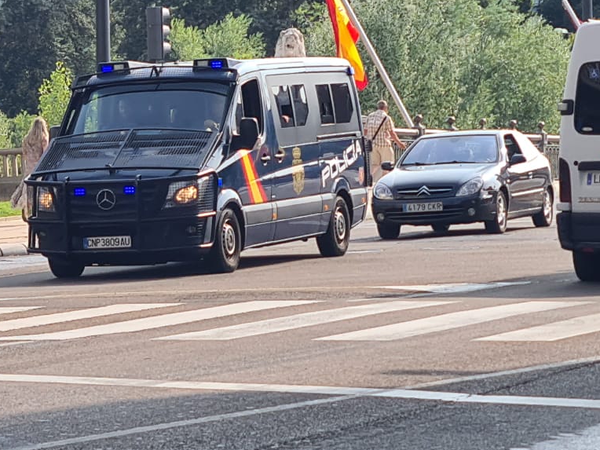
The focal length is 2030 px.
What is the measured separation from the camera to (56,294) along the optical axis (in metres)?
18.5

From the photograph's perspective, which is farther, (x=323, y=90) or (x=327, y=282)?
(x=323, y=90)

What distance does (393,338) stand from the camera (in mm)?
13388

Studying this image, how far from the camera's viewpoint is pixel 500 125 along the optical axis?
6660cm

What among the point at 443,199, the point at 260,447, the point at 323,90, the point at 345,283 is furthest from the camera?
the point at 443,199

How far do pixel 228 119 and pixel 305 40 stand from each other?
157 feet

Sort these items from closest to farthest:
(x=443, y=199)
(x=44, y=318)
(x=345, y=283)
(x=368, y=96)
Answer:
(x=44, y=318) < (x=345, y=283) < (x=443, y=199) < (x=368, y=96)

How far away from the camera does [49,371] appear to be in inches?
459

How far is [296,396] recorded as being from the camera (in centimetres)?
1033

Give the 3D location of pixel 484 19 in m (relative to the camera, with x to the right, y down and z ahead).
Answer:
(6.37, -7.10, 69.97)

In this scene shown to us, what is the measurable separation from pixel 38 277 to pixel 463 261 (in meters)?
4.63

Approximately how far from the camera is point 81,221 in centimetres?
2075

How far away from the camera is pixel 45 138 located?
32265 millimetres

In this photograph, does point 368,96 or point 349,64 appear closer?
point 349,64

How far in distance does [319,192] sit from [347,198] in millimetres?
866

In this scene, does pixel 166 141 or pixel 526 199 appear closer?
pixel 166 141

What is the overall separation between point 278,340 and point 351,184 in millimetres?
10776

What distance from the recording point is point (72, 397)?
10.4 m

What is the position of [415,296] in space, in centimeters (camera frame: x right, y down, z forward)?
(97, 60, 1706)

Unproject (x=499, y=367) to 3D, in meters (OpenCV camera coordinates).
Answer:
(1.14, 0.82, 11.66)

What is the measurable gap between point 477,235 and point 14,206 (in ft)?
29.9

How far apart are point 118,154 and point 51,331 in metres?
6.77

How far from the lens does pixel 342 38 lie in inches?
1677
